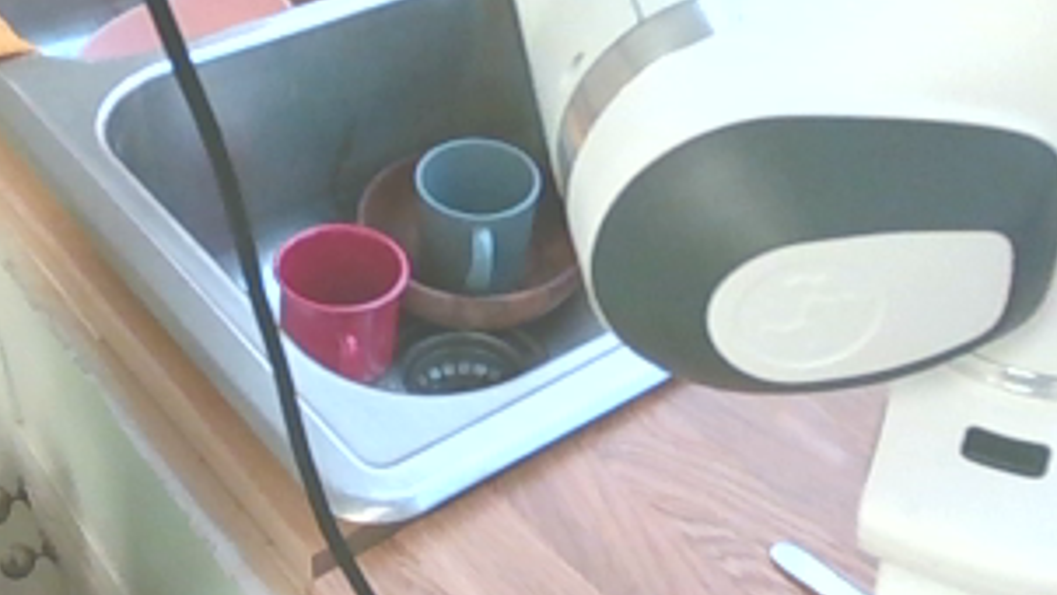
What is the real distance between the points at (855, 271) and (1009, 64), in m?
0.056
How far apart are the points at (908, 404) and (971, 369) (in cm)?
2.0
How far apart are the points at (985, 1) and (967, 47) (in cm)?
1.0
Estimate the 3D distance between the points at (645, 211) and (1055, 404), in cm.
13.3
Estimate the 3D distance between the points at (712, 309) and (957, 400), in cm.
10.0
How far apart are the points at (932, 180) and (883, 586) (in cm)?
13.3
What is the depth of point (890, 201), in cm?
30.2
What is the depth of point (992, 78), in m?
0.306
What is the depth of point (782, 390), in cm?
33.6
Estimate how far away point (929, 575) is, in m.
0.362
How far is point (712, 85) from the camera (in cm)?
31.8
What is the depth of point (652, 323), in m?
0.332
